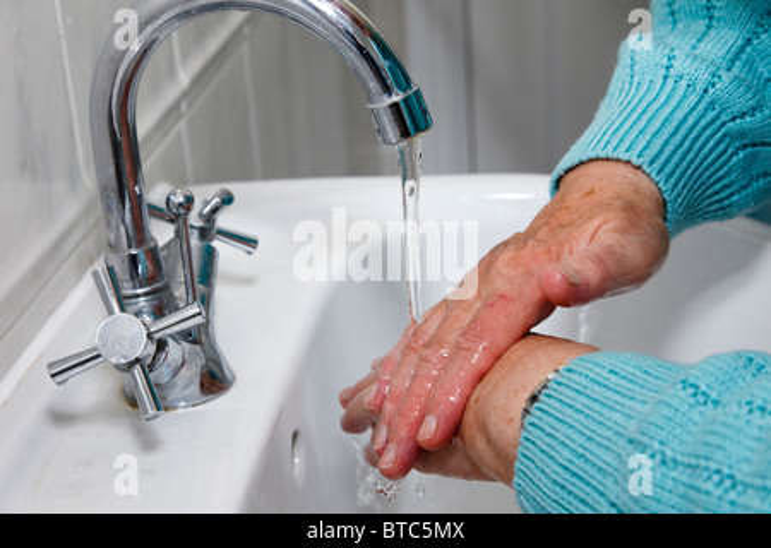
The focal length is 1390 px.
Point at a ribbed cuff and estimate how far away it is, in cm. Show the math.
Position in the image: (586, 432)
Edge pixels: (533, 511), (639, 355)
Size in the image = √((639 − 533)² + (511 − 355)²) = 189 px
Actual size ≈ 8.4 cm
Depth = focal length × actual size ÷ size in the image = 1390 × 8.4 ÷ 189 = 61.8 cm
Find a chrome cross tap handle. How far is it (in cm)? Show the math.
Position in the image: (127, 343)
Edge pixels: (59, 384), (197, 302)
Size in the image = √((197 − 59)² + (384 − 302)²) = 161 px
Actual size ≈ 7.7 cm
Depth = focal length × actual size ÷ size in the image = 1390 × 7.7 ÷ 161 = 66.5 cm
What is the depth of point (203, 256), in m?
0.756
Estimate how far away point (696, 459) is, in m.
0.574
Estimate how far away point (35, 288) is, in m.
0.749
